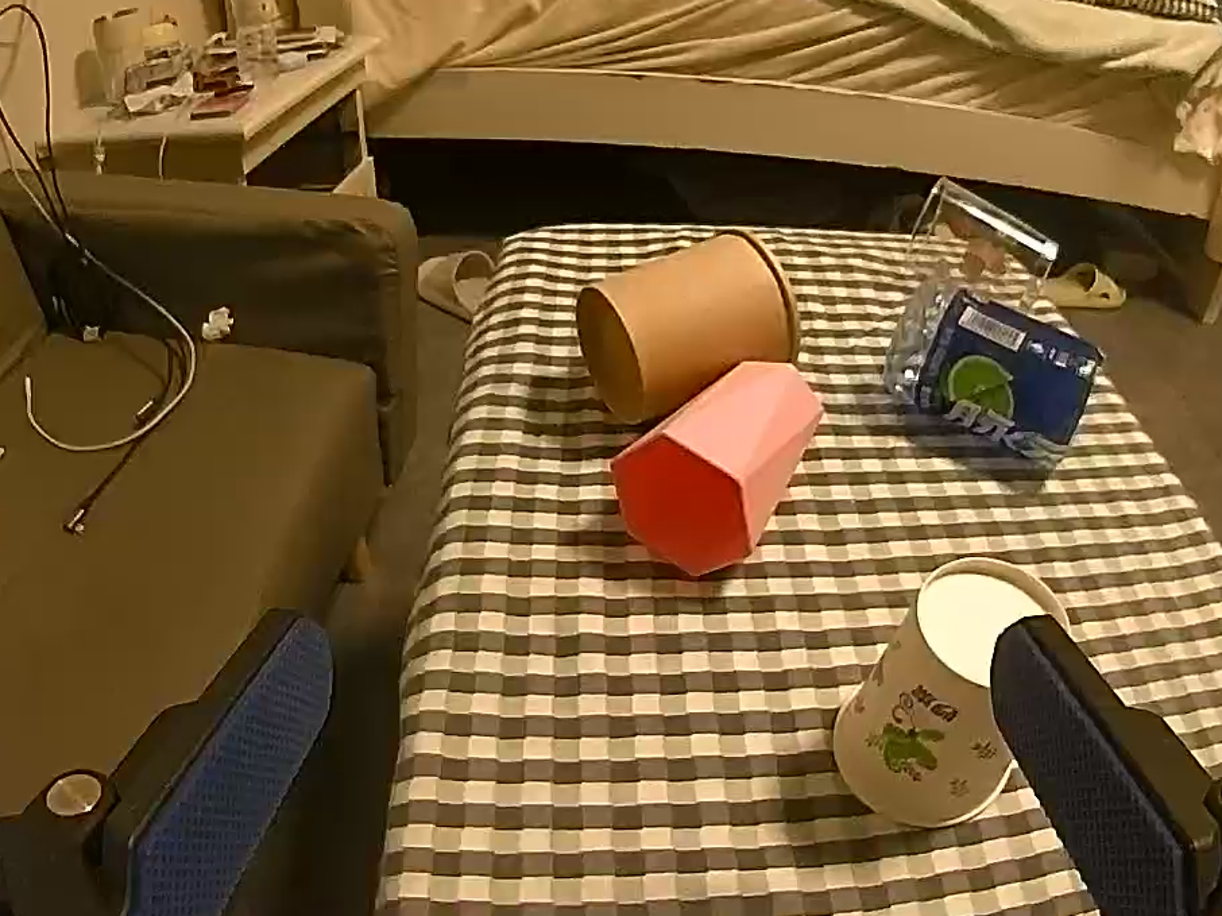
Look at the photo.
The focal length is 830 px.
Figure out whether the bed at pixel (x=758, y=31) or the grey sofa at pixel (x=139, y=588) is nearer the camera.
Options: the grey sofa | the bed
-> the grey sofa
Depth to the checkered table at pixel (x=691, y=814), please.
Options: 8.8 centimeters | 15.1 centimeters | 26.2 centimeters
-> 26.2 centimeters
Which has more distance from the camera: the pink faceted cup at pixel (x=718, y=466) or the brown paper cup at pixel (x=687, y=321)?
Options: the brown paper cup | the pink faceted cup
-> the brown paper cup
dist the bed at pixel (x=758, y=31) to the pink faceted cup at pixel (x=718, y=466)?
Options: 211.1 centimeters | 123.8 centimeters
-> 123.8 centimeters
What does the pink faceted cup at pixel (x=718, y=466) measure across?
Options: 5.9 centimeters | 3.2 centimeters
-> 5.9 centimeters
